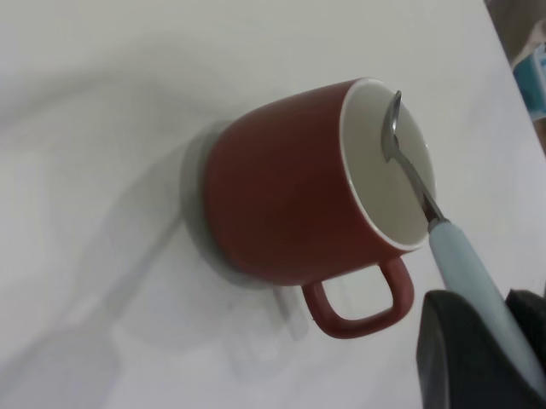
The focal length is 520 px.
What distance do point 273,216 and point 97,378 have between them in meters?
0.09

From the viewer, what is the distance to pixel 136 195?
0.23m

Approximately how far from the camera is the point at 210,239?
25.5 cm

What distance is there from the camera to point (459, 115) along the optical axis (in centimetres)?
53.3

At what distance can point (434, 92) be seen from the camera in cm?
49.7

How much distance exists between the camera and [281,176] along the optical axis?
21.3 centimetres

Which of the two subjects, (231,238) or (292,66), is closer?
(231,238)

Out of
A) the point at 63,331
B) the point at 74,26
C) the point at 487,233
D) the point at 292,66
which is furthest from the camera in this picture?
the point at 487,233

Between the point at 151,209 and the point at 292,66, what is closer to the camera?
the point at 151,209

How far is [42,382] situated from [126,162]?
94 millimetres

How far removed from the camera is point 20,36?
20.3 cm

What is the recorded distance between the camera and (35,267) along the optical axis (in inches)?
7.58

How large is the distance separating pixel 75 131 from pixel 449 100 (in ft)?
1.32

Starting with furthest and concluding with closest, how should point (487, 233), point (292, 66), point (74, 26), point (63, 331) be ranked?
point (487, 233), point (292, 66), point (74, 26), point (63, 331)

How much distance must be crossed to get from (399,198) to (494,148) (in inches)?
16.07

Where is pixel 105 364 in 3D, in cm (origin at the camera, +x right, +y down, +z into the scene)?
(-6.7, 6.0, 20.5)

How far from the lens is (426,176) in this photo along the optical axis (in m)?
0.25

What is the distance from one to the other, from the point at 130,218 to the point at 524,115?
0.64m

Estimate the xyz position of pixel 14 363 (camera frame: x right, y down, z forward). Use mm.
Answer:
(-91, 53, 181)

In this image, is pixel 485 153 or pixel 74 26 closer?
pixel 74 26

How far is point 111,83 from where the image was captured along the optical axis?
0.23 m

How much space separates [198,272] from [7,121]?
0.10m

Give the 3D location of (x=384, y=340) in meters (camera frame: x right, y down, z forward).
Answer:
(0.070, 0.087, 0.350)
